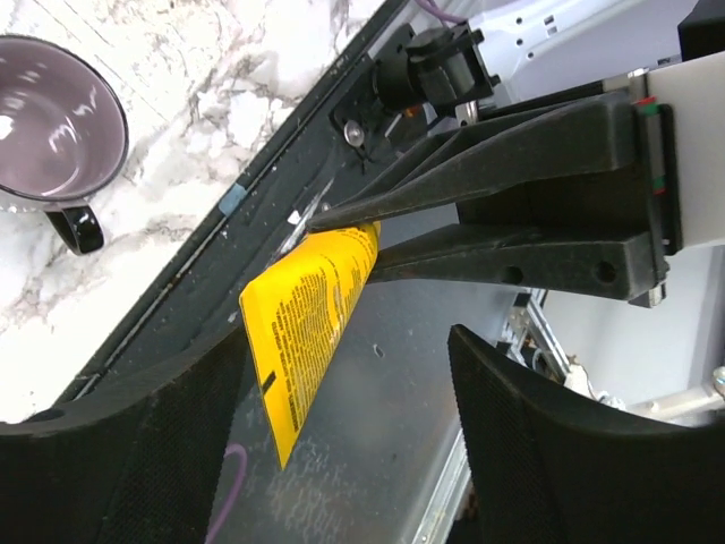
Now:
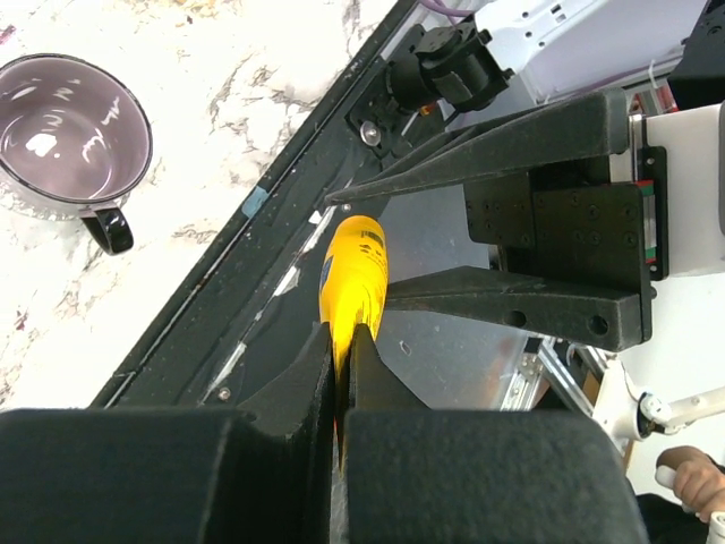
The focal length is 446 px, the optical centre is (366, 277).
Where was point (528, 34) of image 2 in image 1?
[519, 42]
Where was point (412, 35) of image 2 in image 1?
[401, 35]
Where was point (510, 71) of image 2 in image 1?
[496, 79]
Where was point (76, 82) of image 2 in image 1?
[45, 66]
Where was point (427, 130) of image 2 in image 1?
[410, 132]
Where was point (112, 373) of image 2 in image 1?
[74, 376]
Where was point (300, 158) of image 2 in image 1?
[281, 155]
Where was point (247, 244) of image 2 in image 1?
[223, 243]
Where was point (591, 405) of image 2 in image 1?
hidden
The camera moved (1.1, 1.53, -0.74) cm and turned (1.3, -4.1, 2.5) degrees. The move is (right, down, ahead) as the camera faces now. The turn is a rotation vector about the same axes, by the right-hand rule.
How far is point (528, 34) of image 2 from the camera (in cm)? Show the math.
Same point in image 1: (519, 42)
Lens distortion: small
Without the rotation = (519, 42) rotated by (-1.3, 4.1, -2.5) degrees = (543, 42)
Shift in x = 543 − 528 = 15 px
Pixels from centre = 543 − 366 = 177 px
Depth = (focal length × move right − pixels from centre × move ahead) / shift = (446 × 1.1 − 177 × (-0.74)) / 15 = (490.6 − (-130.98)) / 15 = 621.58 / 15 = 41.4 cm
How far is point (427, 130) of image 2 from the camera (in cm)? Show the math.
Same point in image 1: (410, 132)
Lens distortion: small
Without the rotation = (410, 132) rotated by (-1.3, 4.1, -2.5) degrees = (436, 139)
Shift in x = 436 − 427 = 9 px, too small to triangulate
Depth ≈ 60.8 cm
